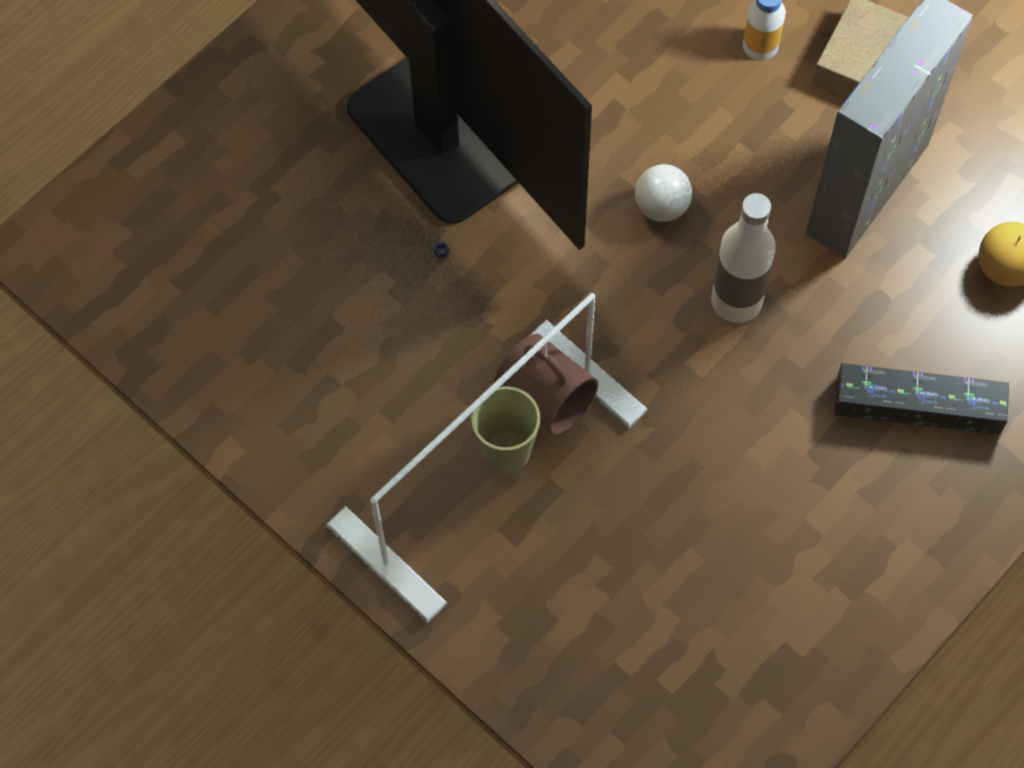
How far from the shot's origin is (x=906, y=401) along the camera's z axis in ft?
7.739

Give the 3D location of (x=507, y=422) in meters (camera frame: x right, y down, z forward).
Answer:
(-0.005, 0.041, 2.258)

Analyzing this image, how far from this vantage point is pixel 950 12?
89.63 inches

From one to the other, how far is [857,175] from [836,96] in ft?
0.927

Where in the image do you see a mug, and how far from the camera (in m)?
(551,384), 2.270 m

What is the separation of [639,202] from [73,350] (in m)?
0.679

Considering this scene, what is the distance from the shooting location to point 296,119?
2.555 meters

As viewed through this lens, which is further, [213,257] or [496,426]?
[213,257]

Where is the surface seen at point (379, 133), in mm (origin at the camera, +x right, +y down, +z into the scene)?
(-159, -301, 2535)

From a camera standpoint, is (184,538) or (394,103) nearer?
(394,103)

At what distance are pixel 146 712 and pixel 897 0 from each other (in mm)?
1530

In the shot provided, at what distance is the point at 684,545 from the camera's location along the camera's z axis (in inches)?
91.97

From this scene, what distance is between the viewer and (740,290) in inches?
93.09

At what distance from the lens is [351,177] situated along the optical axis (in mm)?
2522

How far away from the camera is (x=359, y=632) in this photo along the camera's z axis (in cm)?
323.7

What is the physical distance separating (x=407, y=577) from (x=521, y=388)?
24.3 cm

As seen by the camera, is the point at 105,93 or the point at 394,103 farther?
the point at 105,93

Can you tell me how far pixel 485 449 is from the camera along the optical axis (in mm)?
2196
